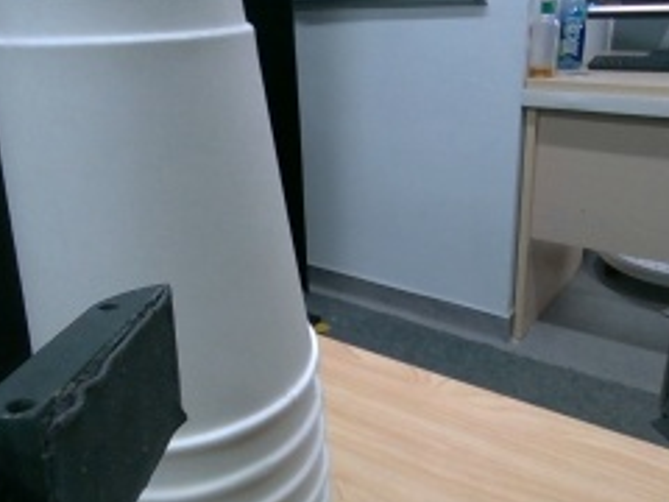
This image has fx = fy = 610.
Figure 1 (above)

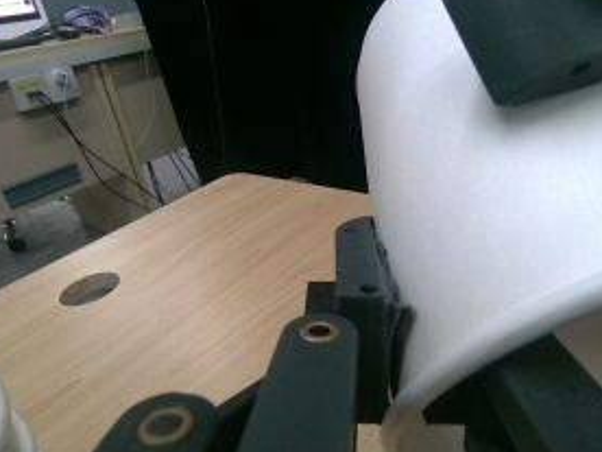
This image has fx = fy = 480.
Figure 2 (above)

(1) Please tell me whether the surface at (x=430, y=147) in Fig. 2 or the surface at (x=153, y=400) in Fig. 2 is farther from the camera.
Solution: The surface at (x=430, y=147) in Fig. 2
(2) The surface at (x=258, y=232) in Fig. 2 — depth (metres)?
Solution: About 0.47 m
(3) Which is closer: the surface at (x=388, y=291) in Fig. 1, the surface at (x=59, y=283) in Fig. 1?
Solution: The surface at (x=59, y=283) in Fig. 1
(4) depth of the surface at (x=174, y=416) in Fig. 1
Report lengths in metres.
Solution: About 0.10 m
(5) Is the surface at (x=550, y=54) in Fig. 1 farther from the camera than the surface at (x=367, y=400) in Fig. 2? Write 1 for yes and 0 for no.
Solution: 1
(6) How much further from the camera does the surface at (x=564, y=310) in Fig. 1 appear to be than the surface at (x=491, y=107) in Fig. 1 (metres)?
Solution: About 0.36 m
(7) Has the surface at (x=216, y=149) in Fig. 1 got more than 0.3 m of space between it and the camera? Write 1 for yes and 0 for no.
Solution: 0
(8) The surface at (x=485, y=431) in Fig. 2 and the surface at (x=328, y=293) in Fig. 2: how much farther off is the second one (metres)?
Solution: About 0.02 m
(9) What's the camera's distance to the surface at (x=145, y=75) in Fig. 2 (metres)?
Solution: About 1.58 m
